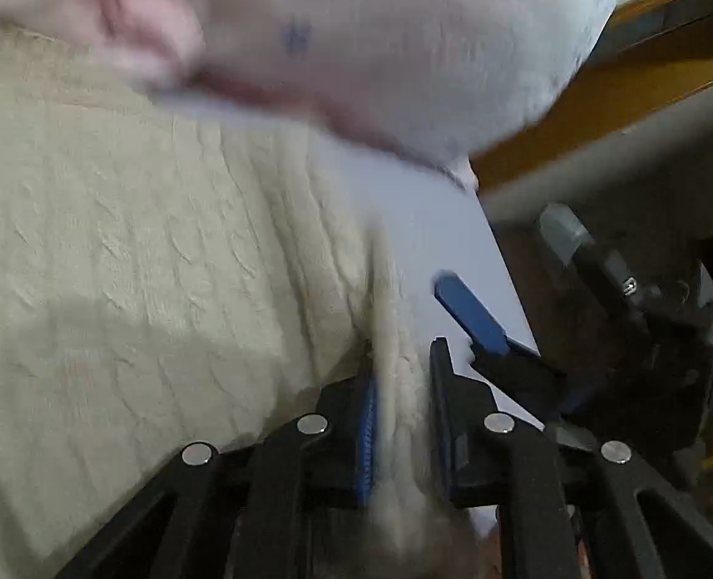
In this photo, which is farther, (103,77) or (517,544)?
(103,77)

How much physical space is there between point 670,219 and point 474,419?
10.658 ft

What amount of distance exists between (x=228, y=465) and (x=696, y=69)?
6.504 feet

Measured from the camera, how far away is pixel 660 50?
3.438 ft

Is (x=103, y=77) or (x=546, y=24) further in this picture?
(x=546, y=24)

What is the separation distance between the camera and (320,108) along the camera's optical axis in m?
0.268

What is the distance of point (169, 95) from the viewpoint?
0.620 feet

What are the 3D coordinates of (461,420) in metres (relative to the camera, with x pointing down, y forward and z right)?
(0.031, 0.082, 0.024)

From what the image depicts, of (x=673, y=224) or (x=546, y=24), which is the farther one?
(x=673, y=224)

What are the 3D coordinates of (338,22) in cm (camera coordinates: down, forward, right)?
(-16.0, 18.7, -1.6)

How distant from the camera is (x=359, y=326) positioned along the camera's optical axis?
0.132 m

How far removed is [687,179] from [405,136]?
3072mm

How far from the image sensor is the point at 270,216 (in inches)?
5.41

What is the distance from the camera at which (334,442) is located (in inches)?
3.10

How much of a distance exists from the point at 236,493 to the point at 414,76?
27.3cm

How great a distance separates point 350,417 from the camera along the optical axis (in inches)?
3.34

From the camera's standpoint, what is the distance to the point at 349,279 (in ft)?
0.441

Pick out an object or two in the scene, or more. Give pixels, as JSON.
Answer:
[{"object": "cream cable-knit sweater", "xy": [101, 255]}, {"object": "pale lilac bed sheet", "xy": [440, 224]}]
